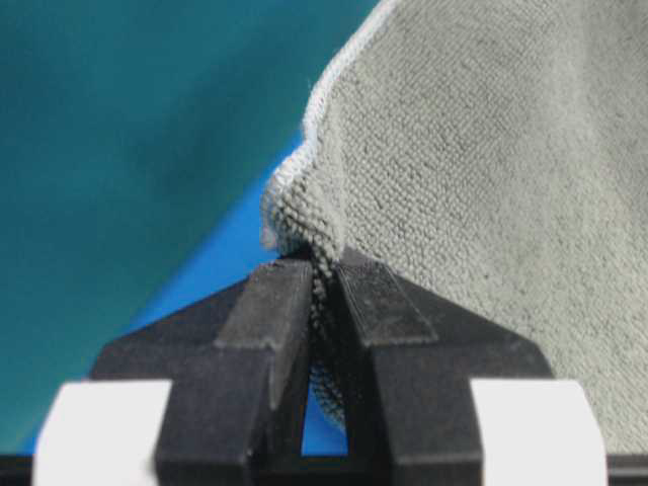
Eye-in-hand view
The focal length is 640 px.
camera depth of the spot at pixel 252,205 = 304 mm
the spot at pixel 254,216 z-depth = 299 mm
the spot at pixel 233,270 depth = 285 mm
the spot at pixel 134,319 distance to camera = 290 mm
